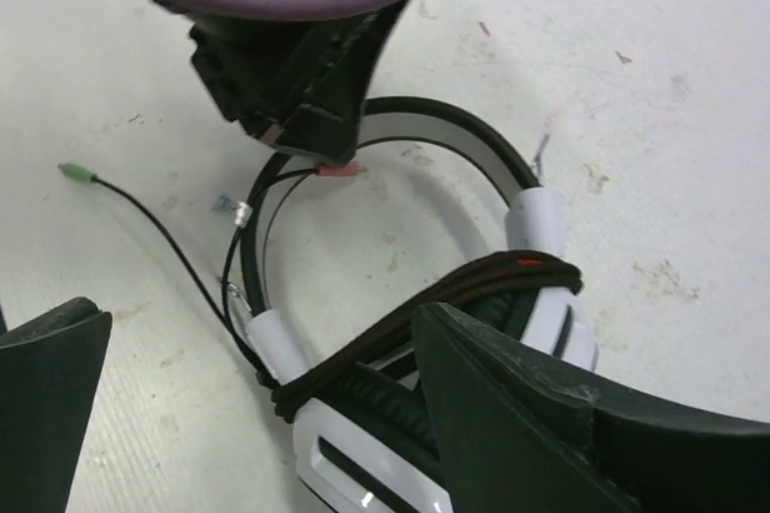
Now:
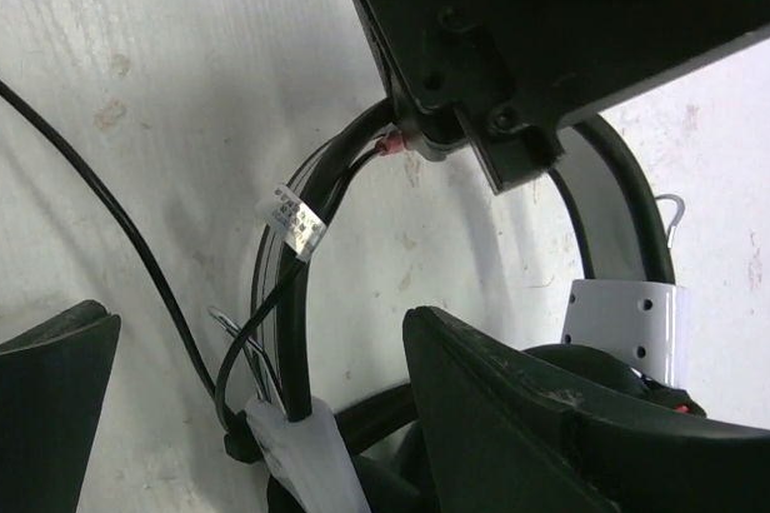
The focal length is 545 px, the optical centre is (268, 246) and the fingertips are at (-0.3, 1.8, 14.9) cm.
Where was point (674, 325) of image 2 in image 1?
[544, 215]
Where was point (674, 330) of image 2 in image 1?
[545, 218]
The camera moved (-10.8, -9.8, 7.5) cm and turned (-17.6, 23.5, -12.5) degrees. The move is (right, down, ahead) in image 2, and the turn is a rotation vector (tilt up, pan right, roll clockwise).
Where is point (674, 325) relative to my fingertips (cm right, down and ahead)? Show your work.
Match in image 1: (544, 215)
Lens distortion: small
With the camera's turn undone = (544, 215) rotated by (17.6, -23.5, 12.5) degrees = (325, 86)
Parallax in x = 325 - 674 = -349 px
Pixels from centre = 325 - 268 = 57 px
Depth = (focal length × move right - pixels from centre × move ahead) / parallax = (545 × (-10.8) - 57 × 7.5) / (-349) = (-5886 - 427.5) / (-349) = -6313.5 / (-349) = 18.1 cm
Right of the camera ≈ 13.7 cm
Down from the camera ≈ 2.7 cm
From the fingertips = (right, down, depth) - fingertips = (13.7, 2.7, 18.1) - (-0.3, 1.8, 14.9) = (14.0, 0.9, 3.2) cm
Between the fingers? no
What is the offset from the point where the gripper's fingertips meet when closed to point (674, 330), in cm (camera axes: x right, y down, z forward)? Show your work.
Match in image 1: (545, 218)
Lens distortion: small
With the camera's turn undone = (545, 218) rotated by (17.6, -23.5, 12.5) degrees = (325, 89)
Parallax in x = 325 - 674 = -349 px
Pixels from centre = 325 - 268 = 57 px
Depth = (focal length × move right - pixels from centre × move ahead) / parallax = (545 × (-10.8) - 57 × 7.5) / (-349) = (-5886 - 427.5) / (-349) = -6313.5 / (-349) = 18.1 cm
Right of the camera ≈ 13.7 cm
Down from the camera ≈ 2.8 cm
From the fingertips = (right, down, depth) - fingertips = (13.7, 2.8, 18.1) - (-0.3, 1.8, 14.9) = (14.0, 1.0, 3.2) cm
Between the fingers? no
